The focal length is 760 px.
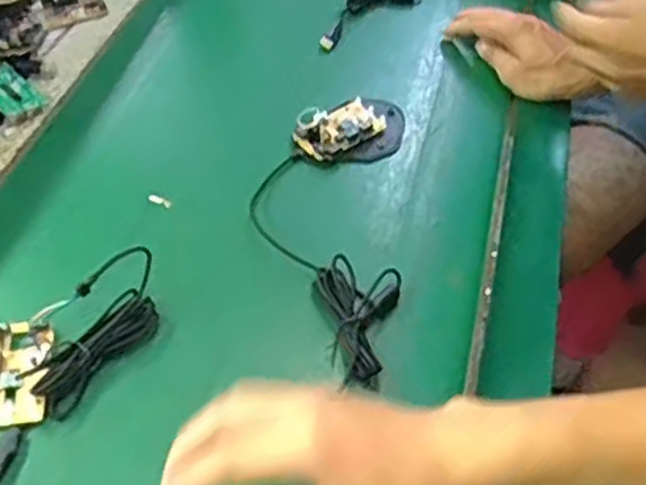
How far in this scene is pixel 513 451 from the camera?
0.397 metres

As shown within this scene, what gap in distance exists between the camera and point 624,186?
104.9cm

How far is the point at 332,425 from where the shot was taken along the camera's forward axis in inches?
15.22

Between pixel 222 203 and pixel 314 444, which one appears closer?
pixel 314 444

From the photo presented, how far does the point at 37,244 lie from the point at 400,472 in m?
0.370

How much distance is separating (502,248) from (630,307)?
1.028m

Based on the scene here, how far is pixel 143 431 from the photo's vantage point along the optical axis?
51.5 centimetres

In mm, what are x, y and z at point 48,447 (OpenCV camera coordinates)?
(-175, 131, 487)

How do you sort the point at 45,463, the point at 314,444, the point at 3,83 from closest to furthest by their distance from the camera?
the point at 314,444 < the point at 45,463 < the point at 3,83

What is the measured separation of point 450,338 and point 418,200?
0.148 metres

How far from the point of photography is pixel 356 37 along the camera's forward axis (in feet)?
2.729

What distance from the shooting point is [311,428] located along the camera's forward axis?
37.7cm

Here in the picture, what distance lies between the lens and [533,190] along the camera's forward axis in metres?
0.637

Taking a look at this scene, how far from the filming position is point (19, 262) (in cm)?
59.9

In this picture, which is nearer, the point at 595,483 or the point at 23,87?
the point at 595,483

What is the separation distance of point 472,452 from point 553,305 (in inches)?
7.81

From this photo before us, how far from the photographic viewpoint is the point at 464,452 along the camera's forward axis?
397mm

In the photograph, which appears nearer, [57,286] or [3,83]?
[57,286]

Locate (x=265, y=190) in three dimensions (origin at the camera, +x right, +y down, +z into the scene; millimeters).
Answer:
(-50, -45, 657)

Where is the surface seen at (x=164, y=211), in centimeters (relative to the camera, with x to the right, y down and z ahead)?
(-13.2, -2.6, 63.1)

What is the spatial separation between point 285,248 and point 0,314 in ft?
0.710

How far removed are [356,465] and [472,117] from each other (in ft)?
1.481

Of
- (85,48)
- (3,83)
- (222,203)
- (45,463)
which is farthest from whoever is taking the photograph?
(85,48)
